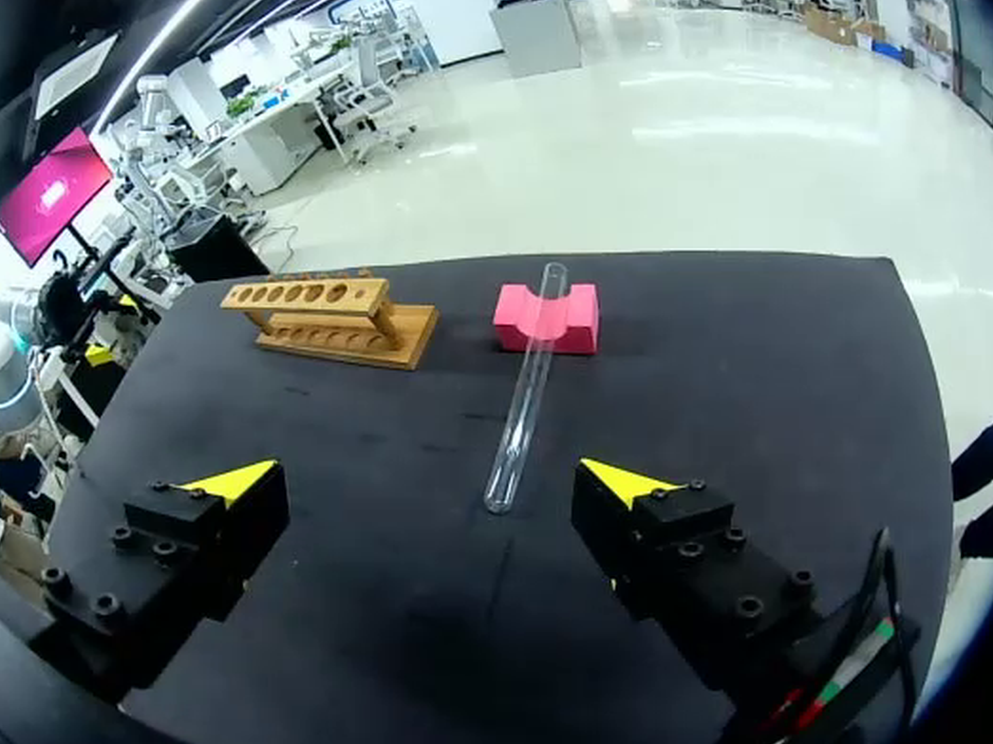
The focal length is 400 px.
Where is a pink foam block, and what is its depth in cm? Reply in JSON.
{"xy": [568, 321], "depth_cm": 29.0}
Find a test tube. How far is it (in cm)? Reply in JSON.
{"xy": [534, 369], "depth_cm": 30.6}
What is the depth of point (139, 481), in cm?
40.9
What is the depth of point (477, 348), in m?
0.352
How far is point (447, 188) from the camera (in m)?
2.241
